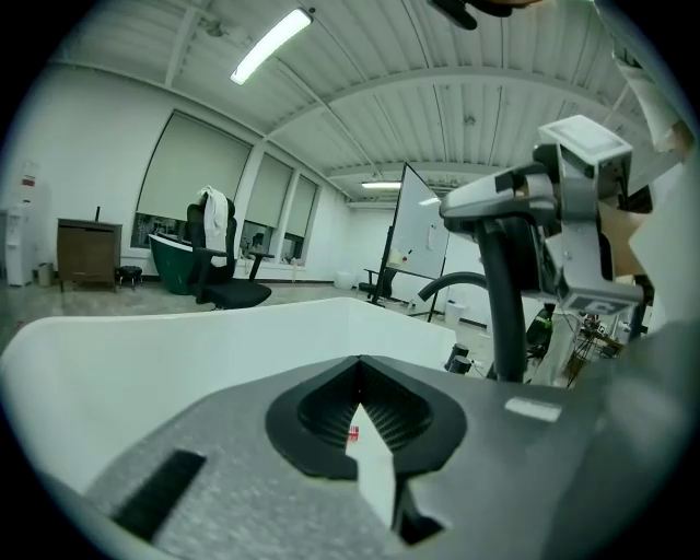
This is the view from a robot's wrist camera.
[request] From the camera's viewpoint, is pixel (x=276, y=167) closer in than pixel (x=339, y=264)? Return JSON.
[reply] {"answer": true}
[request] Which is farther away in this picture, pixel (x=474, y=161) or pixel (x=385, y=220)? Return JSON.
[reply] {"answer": "pixel (x=385, y=220)"}
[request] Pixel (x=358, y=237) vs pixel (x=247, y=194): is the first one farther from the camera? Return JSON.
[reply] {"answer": true}
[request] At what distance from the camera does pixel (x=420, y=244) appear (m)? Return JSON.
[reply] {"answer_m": 1.53}
